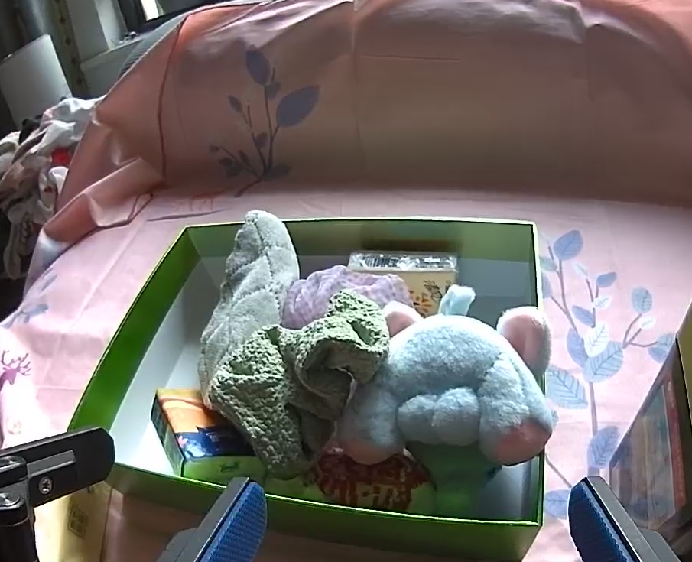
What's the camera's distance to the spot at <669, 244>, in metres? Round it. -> 0.36 metres or so.
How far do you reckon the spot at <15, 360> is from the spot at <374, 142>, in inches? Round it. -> Looks like 18 inches.
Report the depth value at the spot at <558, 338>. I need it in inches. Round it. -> I'd say 12 inches.
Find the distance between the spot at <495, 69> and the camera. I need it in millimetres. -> Roughly 445 millimetres.
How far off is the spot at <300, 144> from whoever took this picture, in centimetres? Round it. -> 55 centimetres or so.
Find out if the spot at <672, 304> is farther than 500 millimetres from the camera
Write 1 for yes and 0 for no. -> 0
